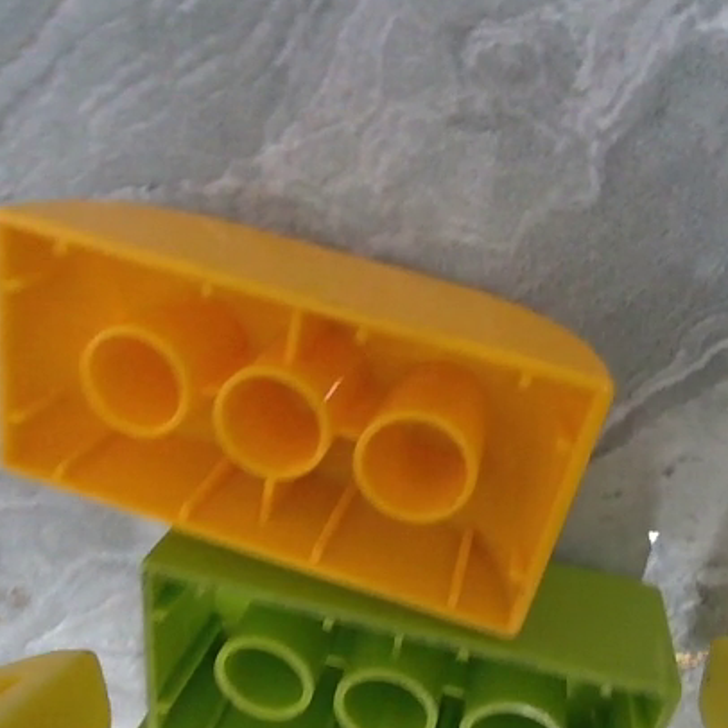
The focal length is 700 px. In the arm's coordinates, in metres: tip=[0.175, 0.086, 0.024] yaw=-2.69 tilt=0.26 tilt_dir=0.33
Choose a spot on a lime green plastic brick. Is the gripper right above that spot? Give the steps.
Lime green plastic brick: at (395, 680)
Going straight down, the gripper lands at: (404, 676)
Error right in the image: about 0.001 m
Error up in the image: about 0.006 m
Image right, in the arm's axes = (cos(yaw), sin(yaw)) = (cos(-2.69), sin(-2.69)) = (-0.900, -0.436)
Image up, in the arm's axes = (-sin(yaw), cos(yaw)) = (0.436, -0.900)
Move = error right * image right + error up * image up = 0.001 * (-0.900, -0.436) + 0.006 * (0.436, -0.900) = (0.002, -0.006) m
Goal = tip + move = (0.175, 0.086) + (0.002, -0.006) = (0.177, 0.080) m
Distance to move = sqrt(0.002^2 + (-0.006)^2) = 0.006 m
Lined up (within 0.02 m)? 0.006 < 0.02, so yes
